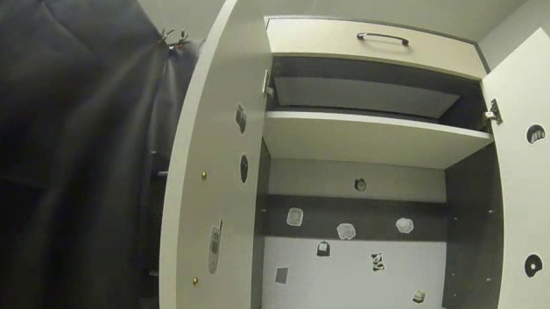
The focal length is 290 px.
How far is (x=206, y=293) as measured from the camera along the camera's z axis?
8.00 inches

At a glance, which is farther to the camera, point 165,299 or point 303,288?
point 303,288

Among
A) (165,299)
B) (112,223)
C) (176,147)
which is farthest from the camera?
(112,223)

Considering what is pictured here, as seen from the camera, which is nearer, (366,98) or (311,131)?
(311,131)

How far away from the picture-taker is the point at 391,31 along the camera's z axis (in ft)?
1.870

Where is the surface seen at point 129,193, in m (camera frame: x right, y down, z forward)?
(-0.411, 0.100, 0.705)

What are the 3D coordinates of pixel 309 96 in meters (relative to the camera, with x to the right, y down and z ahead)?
(0.086, -0.173, 0.714)

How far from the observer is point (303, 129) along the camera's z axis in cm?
55.6

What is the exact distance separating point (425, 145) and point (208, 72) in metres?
0.496

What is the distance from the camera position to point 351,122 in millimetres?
506

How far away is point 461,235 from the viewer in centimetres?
52.3

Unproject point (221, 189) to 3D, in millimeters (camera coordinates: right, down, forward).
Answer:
(-53, 37, 267)

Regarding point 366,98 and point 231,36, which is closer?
point 231,36

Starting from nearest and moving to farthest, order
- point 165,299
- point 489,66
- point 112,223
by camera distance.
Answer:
point 165,299, point 489,66, point 112,223

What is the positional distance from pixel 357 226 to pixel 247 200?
14.93 inches

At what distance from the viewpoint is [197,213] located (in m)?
0.207

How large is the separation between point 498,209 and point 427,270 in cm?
29.9

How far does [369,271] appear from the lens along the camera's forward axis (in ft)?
1.959

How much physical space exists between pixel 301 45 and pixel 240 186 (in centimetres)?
39.6

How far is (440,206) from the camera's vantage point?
0.635 m

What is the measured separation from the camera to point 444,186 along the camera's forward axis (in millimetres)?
653

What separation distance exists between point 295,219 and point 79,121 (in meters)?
0.612

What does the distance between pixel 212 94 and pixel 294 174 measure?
47.7 cm
